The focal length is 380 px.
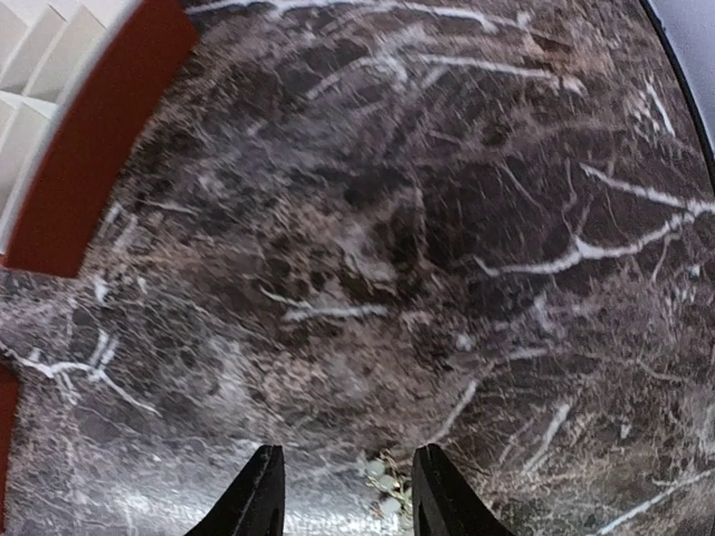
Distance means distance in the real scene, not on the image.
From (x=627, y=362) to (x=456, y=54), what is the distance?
0.647ft

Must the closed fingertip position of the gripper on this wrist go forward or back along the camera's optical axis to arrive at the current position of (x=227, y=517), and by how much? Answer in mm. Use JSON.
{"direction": "back", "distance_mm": 33}

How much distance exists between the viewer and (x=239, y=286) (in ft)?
0.600

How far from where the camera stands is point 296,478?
0.168 m

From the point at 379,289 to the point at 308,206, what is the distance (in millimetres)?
53

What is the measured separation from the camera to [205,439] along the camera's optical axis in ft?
0.570

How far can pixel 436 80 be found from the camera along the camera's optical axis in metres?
0.191

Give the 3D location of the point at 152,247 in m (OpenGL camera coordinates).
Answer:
(-0.105, 0.012, -0.189)

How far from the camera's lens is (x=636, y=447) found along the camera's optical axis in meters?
0.156

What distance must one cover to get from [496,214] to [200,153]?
0.160 metres

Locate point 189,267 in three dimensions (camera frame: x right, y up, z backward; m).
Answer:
(-0.081, 0.001, -0.186)

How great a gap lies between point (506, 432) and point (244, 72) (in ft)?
0.794

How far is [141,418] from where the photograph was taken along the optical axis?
177 mm

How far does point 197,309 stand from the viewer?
18.3cm

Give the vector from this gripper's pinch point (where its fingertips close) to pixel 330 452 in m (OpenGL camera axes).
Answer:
(-0.009, -0.036, -0.076)

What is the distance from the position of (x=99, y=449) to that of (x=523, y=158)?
0.951ft

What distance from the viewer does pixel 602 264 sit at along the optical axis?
0.171 metres

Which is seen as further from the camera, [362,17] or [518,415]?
[362,17]

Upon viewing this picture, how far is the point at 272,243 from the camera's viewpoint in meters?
0.184

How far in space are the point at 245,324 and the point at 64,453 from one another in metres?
0.158

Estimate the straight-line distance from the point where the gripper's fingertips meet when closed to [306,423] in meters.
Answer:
0.084

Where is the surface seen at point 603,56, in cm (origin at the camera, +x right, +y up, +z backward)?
(17.0, 14.1, -18.7)

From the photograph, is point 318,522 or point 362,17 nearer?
point 318,522

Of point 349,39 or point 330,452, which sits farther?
point 349,39

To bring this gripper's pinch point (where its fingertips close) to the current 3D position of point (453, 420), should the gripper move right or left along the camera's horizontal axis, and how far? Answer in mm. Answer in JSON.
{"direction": "right", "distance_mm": 50}
